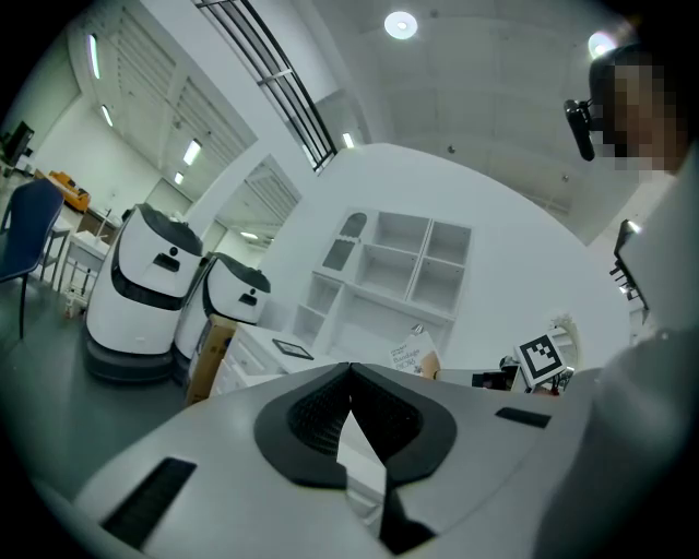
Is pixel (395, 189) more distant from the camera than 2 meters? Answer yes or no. No.
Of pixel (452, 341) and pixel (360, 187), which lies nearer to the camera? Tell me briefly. Out of pixel (452, 341) and pixel (360, 187), closest to the camera is pixel (452, 341).
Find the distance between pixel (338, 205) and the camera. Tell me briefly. Pixel (338, 205) lies at roughly 1.77 meters from the camera.
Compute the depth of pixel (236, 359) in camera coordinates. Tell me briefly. The z-distance from the camera to pixel (236, 359) is 0.70 meters.
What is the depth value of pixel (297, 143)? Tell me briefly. Seen from the camera, pixel (297, 143) lies at a depth of 1.75 meters.
